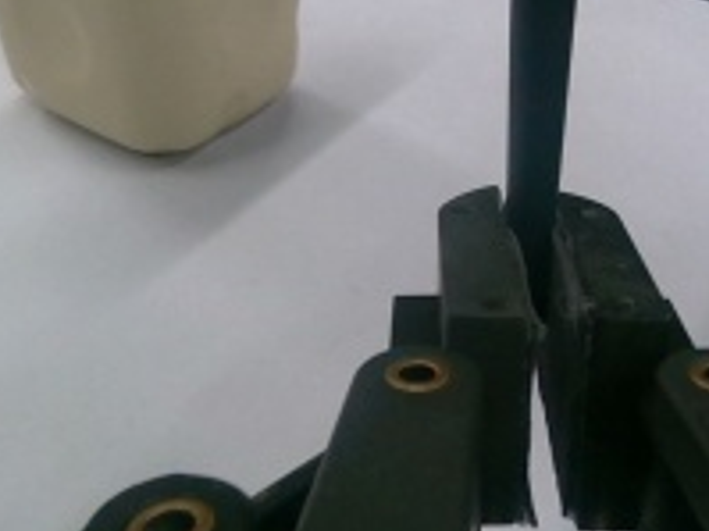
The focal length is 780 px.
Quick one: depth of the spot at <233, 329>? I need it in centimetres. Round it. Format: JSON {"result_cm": 22}
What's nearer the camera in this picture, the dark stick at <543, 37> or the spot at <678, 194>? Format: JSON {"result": "dark stick at <543, 37>"}
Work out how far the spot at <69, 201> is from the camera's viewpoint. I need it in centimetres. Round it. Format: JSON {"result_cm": 25}
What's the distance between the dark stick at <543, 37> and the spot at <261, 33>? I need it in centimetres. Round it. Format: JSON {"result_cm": 20}
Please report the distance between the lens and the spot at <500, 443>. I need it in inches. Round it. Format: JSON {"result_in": 3}
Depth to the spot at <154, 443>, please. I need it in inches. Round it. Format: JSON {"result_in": 8}
